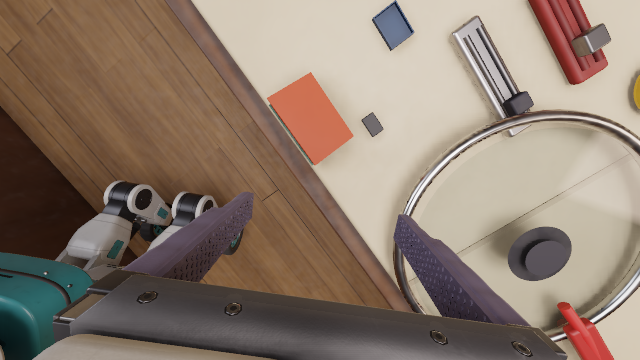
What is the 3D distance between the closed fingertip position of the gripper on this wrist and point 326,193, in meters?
0.31

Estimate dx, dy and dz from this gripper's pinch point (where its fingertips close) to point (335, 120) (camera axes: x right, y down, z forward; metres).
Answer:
(0.022, -0.134, 0.187)

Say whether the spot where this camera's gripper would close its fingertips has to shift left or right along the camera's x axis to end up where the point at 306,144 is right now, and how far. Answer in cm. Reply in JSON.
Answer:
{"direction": "left", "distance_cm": 2.6}

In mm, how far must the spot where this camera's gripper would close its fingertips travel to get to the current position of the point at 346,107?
288

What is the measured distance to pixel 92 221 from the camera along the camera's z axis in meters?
0.81

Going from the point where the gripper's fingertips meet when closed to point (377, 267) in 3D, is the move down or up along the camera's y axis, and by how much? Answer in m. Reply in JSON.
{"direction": "down", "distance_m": 0.178}

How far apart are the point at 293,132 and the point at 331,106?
8.3 centimetres

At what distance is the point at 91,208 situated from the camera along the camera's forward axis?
1.31m

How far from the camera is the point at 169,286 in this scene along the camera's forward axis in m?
0.07

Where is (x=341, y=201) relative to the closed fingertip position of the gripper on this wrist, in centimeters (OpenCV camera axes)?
(4.0, 1.2, 26.4)

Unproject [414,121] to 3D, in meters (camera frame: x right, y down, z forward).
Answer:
(0.179, -0.111, 0.435)

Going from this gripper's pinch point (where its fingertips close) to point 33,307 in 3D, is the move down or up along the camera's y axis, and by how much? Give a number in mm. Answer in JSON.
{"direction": "down", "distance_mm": 203}

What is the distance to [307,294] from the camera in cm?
138.6

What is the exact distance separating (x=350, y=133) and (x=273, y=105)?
13.7cm

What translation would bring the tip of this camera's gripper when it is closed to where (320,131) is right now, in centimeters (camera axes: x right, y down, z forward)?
(-0.3, -11.3, 17.7)

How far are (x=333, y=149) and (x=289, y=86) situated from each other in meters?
0.12

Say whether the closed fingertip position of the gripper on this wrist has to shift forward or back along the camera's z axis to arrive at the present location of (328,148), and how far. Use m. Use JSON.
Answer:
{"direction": "forward", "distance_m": 0.179}

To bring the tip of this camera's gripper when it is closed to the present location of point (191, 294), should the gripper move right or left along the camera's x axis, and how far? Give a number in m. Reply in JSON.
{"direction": "left", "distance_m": 0.042}

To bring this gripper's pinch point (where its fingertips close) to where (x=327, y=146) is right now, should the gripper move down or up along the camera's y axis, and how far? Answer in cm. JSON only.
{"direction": "up", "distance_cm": 8.8}

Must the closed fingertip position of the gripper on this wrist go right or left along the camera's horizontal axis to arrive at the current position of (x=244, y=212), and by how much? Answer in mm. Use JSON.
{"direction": "left", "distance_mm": 64}
